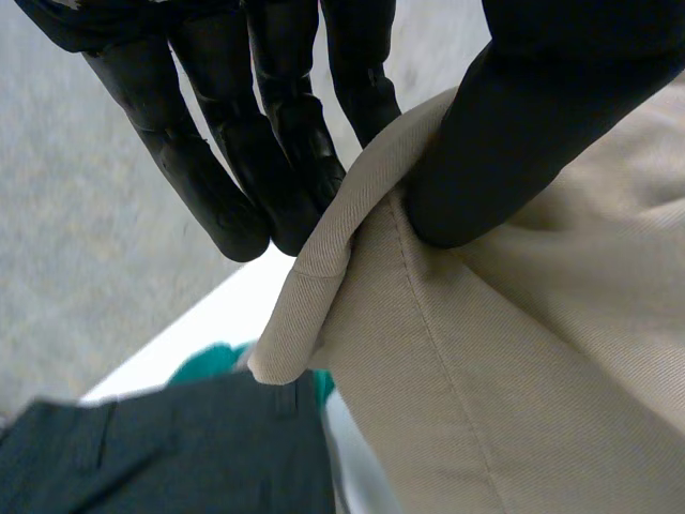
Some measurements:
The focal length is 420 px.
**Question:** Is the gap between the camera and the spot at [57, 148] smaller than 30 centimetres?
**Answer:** nope

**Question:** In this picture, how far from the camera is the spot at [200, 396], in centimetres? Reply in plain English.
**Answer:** The spot at [200, 396] sits 29.5 centimetres from the camera.

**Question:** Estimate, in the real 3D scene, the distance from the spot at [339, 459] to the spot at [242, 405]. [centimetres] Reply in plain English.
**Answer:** As the crow flies, the spot at [339, 459] to the spot at [242, 405] is 7.4 centimetres.

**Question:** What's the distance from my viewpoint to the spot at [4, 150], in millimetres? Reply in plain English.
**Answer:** The z-distance from the camera to the spot at [4, 150] is 487 millimetres.

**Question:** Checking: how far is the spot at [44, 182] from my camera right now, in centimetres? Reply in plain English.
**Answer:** Along the camera's viewing axis, the spot at [44, 182] is 51.3 centimetres out.

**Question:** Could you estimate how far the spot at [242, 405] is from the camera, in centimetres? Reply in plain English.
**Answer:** The z-distance from the camera to the spot at [242, 405] is 28.0 centimetres.

